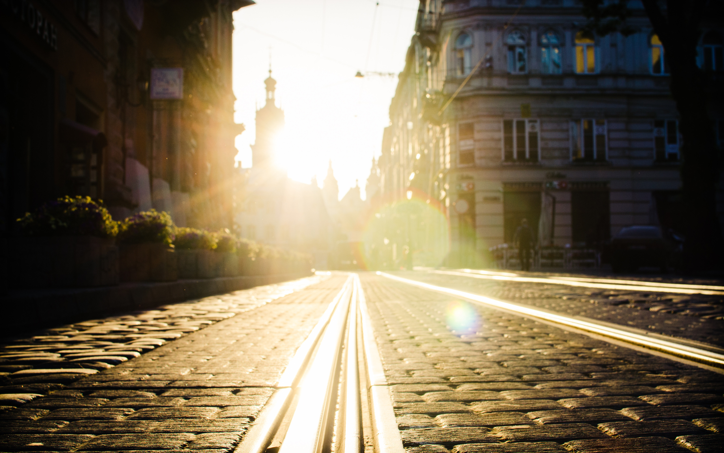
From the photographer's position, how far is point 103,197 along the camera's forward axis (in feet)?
44.9

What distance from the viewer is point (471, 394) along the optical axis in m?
2.83

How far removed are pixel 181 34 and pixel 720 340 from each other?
67.8 ft

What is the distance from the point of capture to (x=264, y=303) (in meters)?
9.26

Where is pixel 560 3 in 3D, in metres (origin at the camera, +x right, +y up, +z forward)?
(10.31, 11.57, 30.98)

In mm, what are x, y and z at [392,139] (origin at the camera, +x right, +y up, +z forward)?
(3931, 11245, 77125)

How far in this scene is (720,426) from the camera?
221 centimetres

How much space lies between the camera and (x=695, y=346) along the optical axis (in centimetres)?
383

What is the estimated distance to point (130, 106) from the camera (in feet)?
55.2

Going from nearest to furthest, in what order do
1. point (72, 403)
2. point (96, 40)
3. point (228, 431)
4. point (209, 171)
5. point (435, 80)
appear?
point (228, 431)
point (72, 403)
point (96, 40)
point (209, 171)
point (435, 80)

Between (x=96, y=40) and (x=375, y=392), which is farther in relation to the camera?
(x=96, y=40)

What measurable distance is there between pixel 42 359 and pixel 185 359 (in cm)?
87

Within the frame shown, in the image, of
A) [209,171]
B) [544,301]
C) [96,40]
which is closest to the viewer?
[544,301]

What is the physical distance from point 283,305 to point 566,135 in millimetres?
25973

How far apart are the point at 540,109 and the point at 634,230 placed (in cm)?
1415

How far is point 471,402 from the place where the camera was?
2.66m

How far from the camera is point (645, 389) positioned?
2.85m

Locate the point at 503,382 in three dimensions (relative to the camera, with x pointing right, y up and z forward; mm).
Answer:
(735, -807, 3092)

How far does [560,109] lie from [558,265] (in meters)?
10.1

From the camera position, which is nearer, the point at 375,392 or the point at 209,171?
the point at 375,392

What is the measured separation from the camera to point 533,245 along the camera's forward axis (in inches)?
982

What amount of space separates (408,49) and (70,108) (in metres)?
40.2
